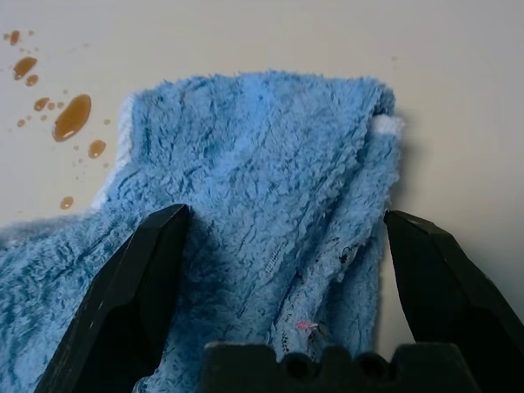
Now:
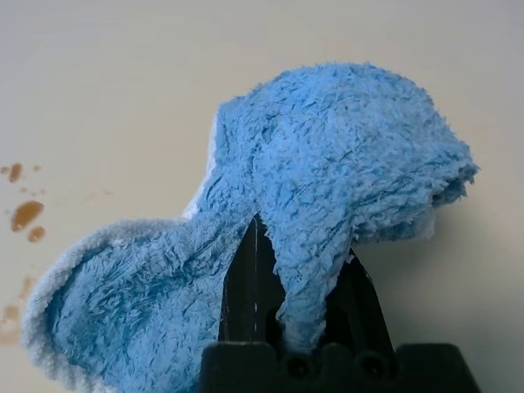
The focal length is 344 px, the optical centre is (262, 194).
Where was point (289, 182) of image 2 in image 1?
moved
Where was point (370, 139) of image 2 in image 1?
moved
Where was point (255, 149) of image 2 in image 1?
moved
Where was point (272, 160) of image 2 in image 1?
moved
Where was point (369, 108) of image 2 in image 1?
moved
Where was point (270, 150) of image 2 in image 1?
moved
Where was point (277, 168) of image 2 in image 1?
moved
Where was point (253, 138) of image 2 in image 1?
moved
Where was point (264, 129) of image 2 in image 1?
moved
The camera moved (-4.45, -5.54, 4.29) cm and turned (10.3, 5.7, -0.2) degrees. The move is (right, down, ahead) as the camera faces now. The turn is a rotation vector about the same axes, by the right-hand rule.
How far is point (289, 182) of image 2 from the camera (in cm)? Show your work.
Match in image 1: it moved, so can't triangulate
Estimated depth ≈ 8.3 cm
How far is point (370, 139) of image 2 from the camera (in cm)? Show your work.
Match in image 1: it moved, so can't triangulate
Estimated depth ≈ 8.2 cm
